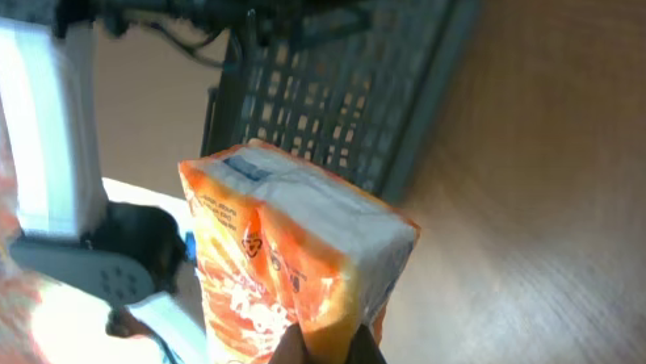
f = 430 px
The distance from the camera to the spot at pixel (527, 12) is 0.387 metres.
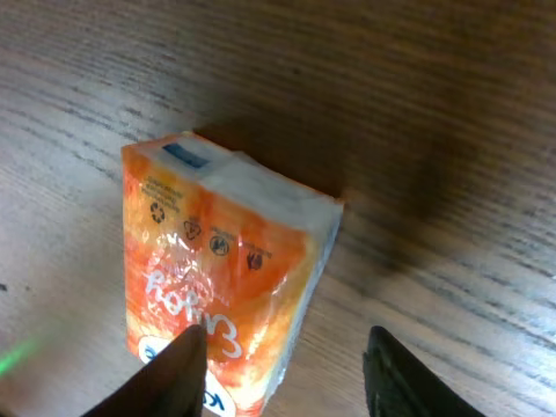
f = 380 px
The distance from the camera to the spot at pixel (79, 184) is 0.140 metres.
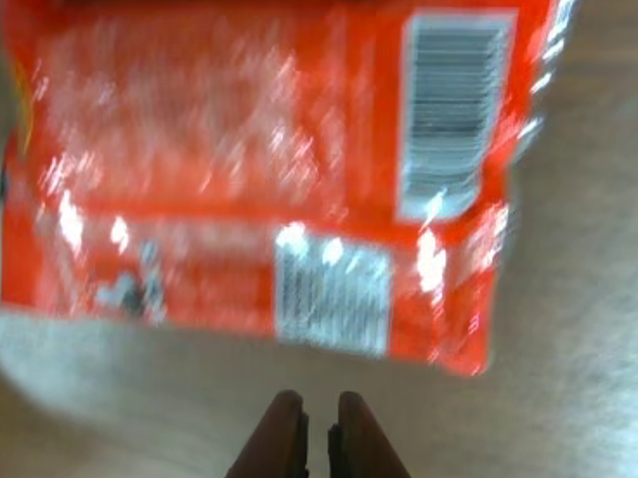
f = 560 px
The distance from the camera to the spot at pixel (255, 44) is 0.120 metres.
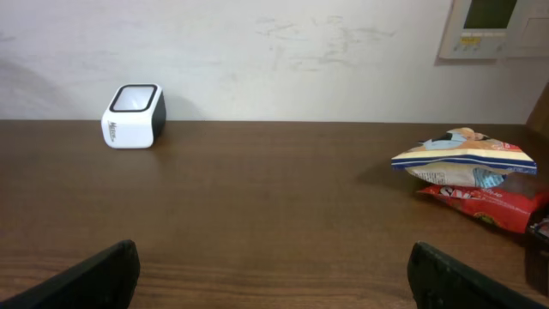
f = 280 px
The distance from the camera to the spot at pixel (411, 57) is 0.554 metres.
